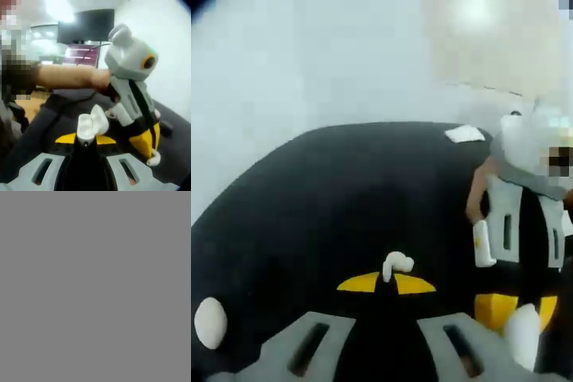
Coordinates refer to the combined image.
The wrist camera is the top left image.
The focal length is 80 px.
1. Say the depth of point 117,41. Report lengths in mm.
87 mm
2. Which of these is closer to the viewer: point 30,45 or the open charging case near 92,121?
the open charging case near 92,121
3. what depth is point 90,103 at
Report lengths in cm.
26.1 cm
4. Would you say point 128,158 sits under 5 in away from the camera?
yes
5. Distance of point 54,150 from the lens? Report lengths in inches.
2.4 in
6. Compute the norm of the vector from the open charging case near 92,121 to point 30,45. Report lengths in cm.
297.3 cm
